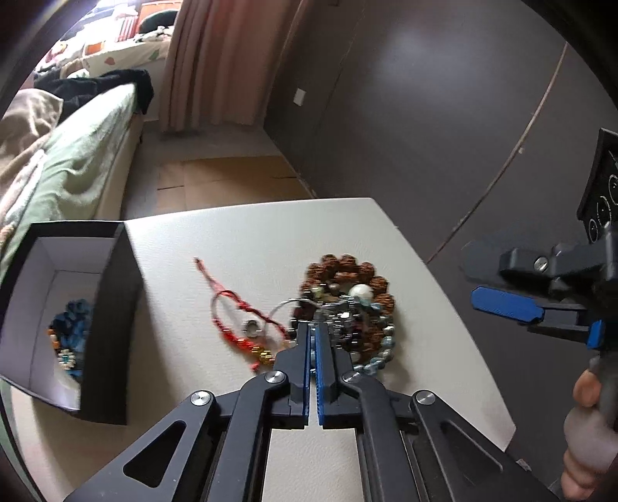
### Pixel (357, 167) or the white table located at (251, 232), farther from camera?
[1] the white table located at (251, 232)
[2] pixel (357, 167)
2

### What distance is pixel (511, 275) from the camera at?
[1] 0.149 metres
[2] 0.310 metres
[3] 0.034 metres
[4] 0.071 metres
4

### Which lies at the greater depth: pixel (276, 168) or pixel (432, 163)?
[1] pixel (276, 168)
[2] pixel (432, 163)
1

